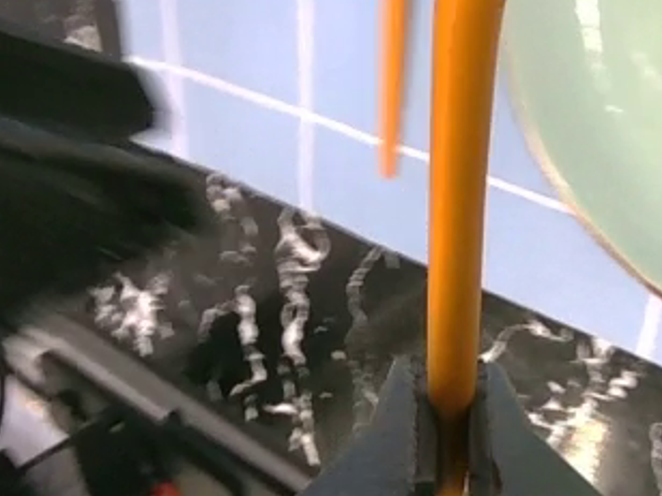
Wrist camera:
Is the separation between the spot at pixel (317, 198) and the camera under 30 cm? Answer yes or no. No.
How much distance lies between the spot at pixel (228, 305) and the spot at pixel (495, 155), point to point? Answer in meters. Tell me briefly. The spot at pixel (228, 305) and the spot at pixel (495, 155) are 0.204 m apart.
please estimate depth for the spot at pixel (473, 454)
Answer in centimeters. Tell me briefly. From where the picture was taken, the spot at pixel (473, 454) is about 10.7 cm away.
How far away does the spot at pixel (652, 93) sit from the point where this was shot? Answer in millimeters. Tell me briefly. The camera is separated from the spot at pixel (652, 93) by 243 mm.
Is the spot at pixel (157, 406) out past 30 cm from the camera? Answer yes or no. Yes.
